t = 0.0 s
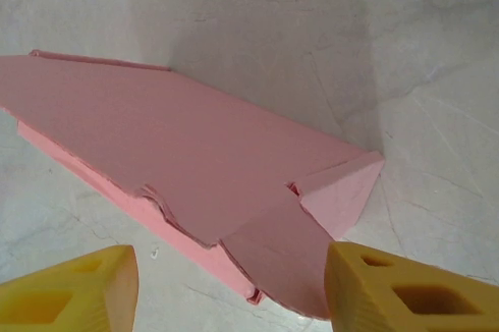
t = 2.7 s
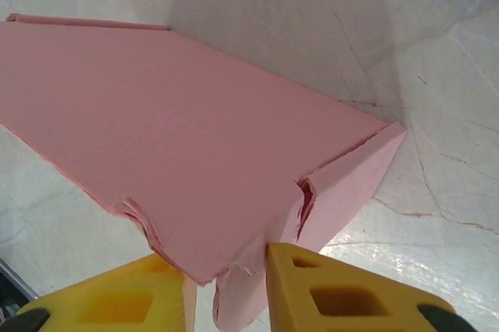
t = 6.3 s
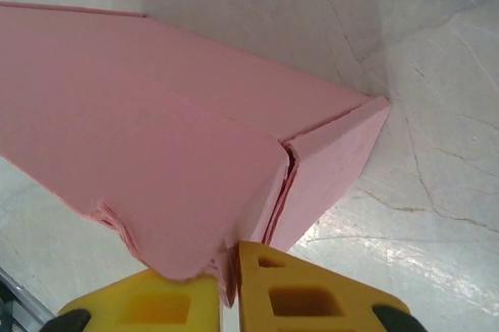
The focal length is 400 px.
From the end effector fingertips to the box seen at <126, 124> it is 46mm.
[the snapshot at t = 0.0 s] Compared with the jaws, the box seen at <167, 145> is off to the left.
